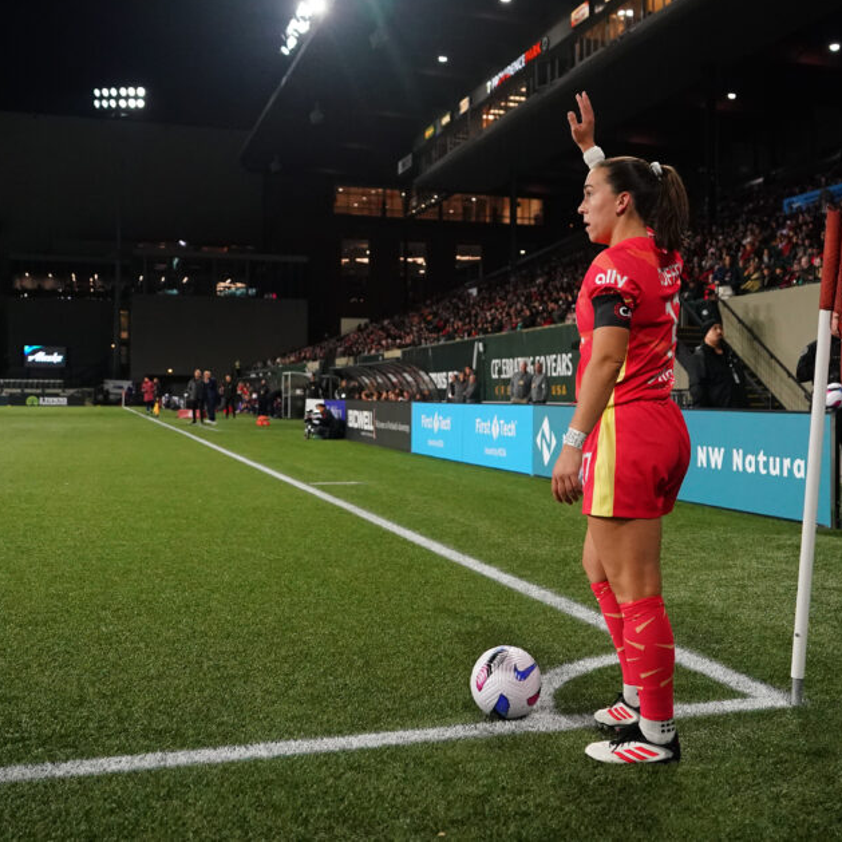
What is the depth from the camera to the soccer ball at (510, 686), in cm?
344.5
